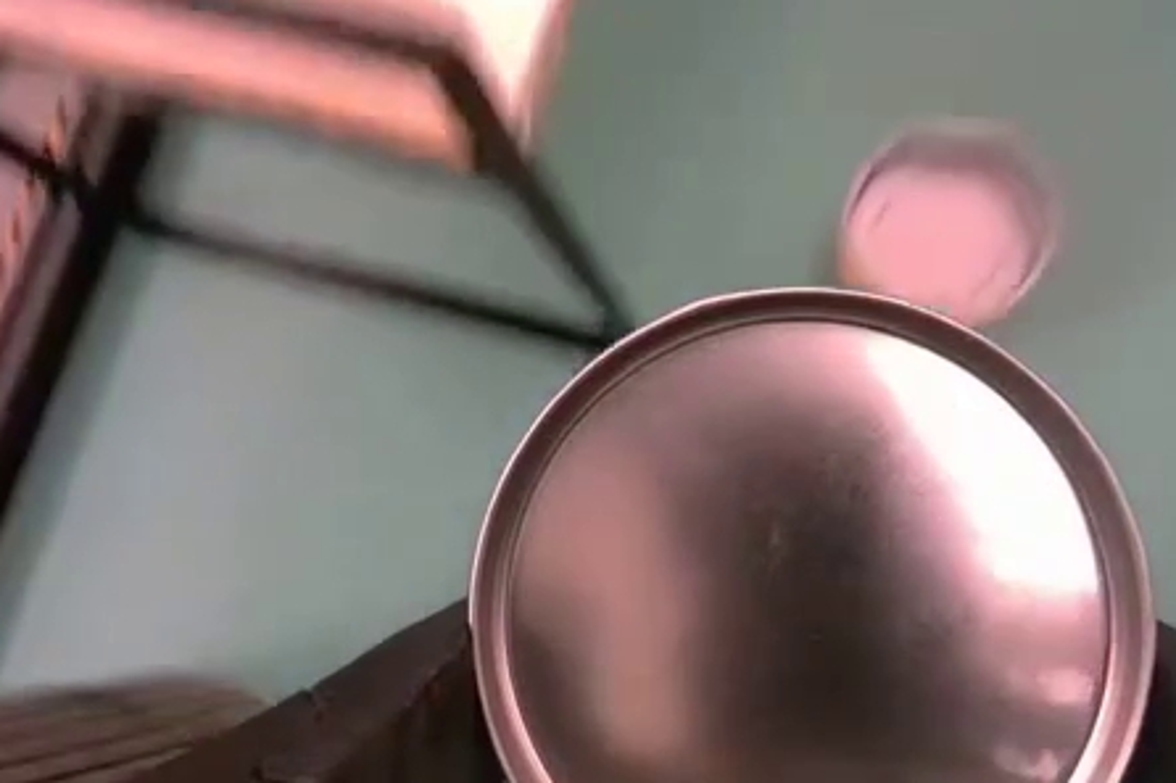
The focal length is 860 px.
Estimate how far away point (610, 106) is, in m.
0.312
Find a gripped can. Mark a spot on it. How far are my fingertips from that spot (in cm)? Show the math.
Where the fingertips would meet: pixel (785, 621), depth ≈ 11.0 cm
Gripped can: pixel (813, 610), depth ≈ 8.3 cm
Forward = object depth - fingertip depth = 8.3 - 11.0 = -2.7 cm
Right of the fingertips ≈ 0.0 cm
Down from the fingertips ≈ -0.6 cm
Distance = √(forward² + right² + down²) = √((-2.7)² + 0.0² + (-0.6)²) = 2.8 cm
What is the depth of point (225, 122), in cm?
32.7
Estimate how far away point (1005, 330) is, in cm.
28.7
